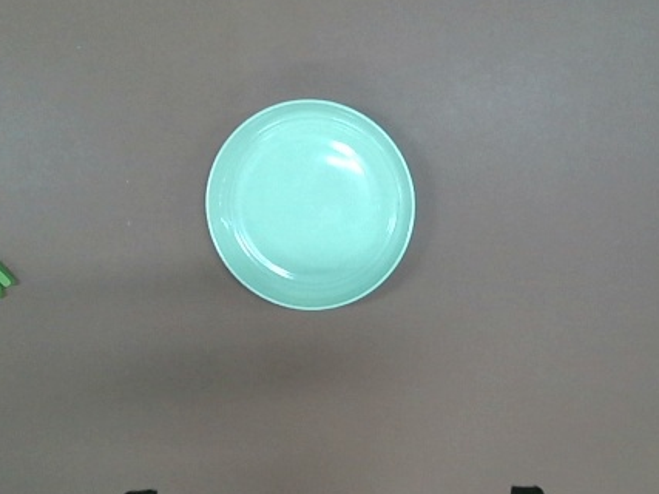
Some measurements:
- The point at 527,40 is how far from the camera, in centimeters? Reply in plain English.
- That's 55.5 centimeters.
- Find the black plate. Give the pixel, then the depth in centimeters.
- I can't spot any black plate.
